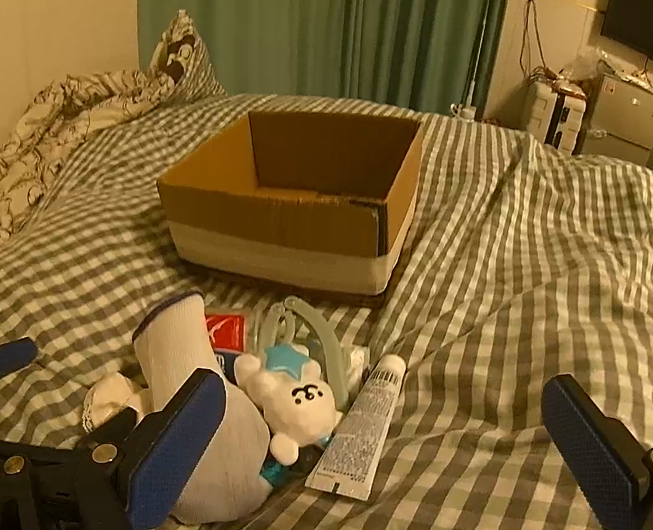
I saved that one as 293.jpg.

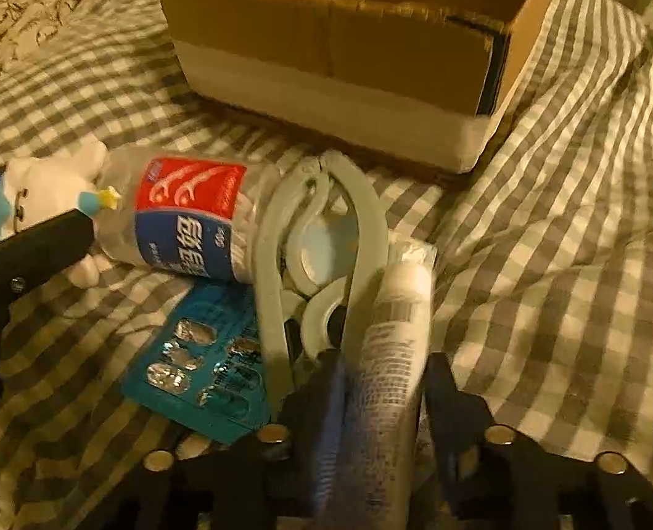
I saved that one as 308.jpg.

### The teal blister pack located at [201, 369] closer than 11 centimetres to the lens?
Nope

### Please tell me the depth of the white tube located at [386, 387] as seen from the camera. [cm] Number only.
10.3

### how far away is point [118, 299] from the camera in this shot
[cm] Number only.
18.2

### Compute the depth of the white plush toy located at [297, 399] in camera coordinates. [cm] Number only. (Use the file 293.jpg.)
19.9

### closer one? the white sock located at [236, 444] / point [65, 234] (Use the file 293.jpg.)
white sock located at [236, 444]

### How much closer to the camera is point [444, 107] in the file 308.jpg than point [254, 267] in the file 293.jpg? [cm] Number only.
18.0

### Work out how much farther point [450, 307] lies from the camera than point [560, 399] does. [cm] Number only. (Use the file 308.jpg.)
4.4

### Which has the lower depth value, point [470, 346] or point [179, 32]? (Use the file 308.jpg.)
point [470, 346]

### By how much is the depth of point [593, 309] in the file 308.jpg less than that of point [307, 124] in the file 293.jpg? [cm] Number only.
31.2

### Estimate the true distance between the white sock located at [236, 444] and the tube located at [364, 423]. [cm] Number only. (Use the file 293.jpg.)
7.3

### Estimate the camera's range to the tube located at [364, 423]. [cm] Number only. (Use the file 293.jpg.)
20.2

